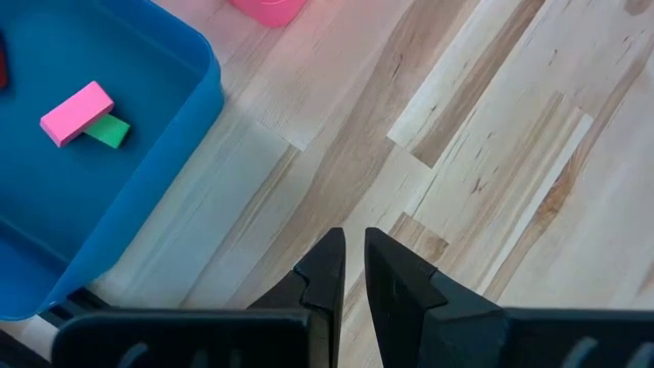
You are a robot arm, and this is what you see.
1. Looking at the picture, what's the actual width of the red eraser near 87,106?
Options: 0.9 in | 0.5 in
0.9 in
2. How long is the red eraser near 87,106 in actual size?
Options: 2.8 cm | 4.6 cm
4.6 cm
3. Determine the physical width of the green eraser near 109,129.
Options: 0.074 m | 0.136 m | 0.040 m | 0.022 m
0.022 m
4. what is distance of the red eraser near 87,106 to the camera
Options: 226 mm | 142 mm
226 mm
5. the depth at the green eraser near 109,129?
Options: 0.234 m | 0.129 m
0.234 m
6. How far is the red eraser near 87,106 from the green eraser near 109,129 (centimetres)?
1.9 cm
